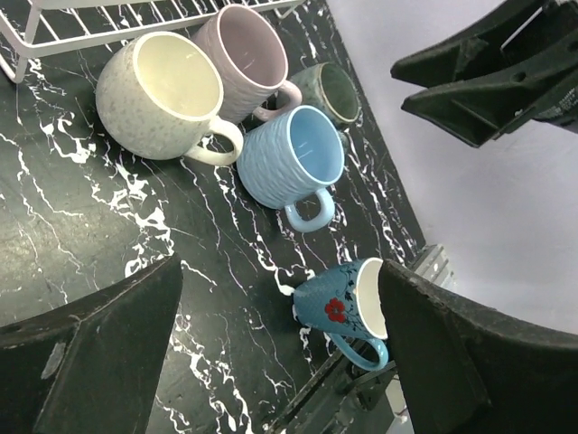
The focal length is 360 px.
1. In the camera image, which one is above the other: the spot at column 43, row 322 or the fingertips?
the fingertips
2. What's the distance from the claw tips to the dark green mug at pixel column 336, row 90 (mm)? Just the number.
358
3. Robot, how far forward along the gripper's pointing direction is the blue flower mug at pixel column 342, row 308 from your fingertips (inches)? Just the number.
3.0
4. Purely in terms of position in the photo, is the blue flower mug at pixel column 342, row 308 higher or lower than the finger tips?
lower
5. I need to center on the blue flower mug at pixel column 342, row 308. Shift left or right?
right
